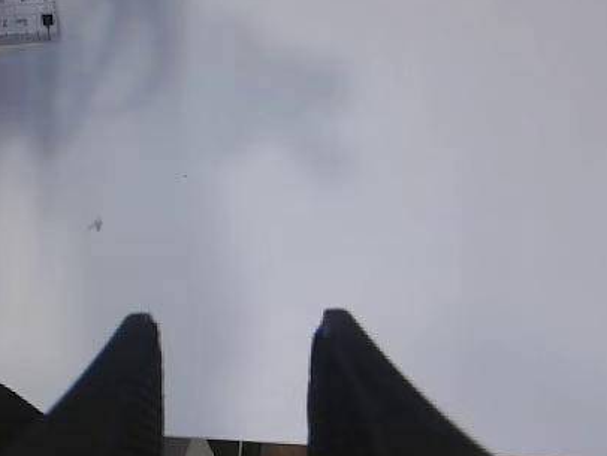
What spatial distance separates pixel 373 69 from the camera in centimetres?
34.3

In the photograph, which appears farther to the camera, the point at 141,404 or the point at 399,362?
the point at 399,362

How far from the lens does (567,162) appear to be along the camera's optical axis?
0.350m

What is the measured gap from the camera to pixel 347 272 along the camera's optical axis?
349mm

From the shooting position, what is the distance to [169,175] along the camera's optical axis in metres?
0.342

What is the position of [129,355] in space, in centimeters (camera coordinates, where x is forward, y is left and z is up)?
(9.9, 2.4, -1.7)

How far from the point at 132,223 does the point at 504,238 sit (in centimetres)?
17.3

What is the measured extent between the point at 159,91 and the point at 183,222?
0.205 ft

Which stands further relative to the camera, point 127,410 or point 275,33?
point 275,33

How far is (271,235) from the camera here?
0.346 m

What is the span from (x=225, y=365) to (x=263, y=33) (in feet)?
0.516

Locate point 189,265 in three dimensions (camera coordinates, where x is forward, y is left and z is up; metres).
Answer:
(0.345, 0.054, -0.018)

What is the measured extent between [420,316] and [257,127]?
11.6 centimetres

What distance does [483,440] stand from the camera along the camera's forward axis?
1.173ft

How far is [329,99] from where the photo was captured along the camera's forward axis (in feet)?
1.124

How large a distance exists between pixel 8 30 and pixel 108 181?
0.283 ft

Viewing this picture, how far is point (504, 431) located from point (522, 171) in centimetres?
12.0

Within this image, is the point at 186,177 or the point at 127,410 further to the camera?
the point at 186,177

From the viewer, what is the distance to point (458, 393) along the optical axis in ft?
1.166

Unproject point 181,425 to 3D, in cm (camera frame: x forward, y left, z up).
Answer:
(35.0, 5.8, -9.3)

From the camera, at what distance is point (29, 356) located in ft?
1.129
